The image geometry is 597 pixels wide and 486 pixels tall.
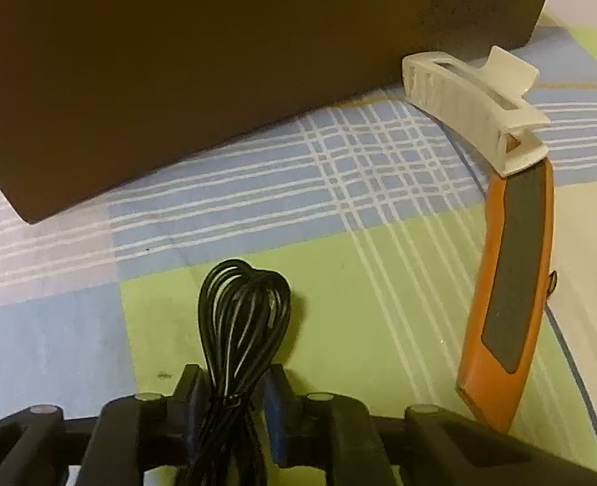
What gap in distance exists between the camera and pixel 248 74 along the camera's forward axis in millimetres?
198

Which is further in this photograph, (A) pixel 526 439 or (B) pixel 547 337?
(B) pixel 547 337

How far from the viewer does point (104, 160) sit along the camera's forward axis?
0.633 feet

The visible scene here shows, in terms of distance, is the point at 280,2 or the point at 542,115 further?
the point at 542,115

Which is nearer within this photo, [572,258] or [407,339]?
[407,339]

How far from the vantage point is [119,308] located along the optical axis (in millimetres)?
181

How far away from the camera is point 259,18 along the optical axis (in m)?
0.17

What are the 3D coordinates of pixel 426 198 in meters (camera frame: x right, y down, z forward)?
(0.061, -0.021, 0.222)

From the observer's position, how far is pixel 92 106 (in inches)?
6.57

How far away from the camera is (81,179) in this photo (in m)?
0.19

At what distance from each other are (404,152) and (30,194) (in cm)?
17.9

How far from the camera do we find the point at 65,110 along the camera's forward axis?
16.1 centimetres

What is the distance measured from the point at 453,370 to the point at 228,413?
0.09m

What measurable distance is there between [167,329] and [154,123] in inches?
3.39

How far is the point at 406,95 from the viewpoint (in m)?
0.25

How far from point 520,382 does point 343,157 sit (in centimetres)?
13.1

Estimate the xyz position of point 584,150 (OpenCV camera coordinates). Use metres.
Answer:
(0.174, -0.056, 0.248)
